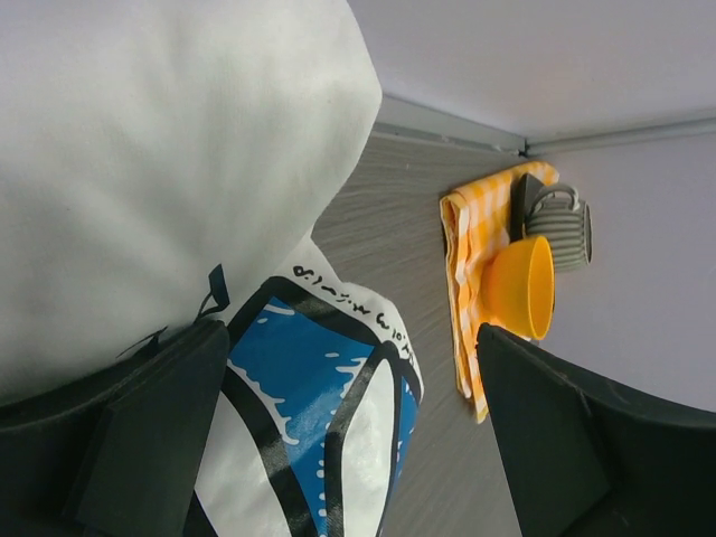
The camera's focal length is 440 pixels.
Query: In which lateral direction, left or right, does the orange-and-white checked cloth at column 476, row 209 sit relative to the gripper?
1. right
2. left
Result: 1
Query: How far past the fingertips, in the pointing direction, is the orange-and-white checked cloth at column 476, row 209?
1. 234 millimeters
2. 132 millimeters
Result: 1
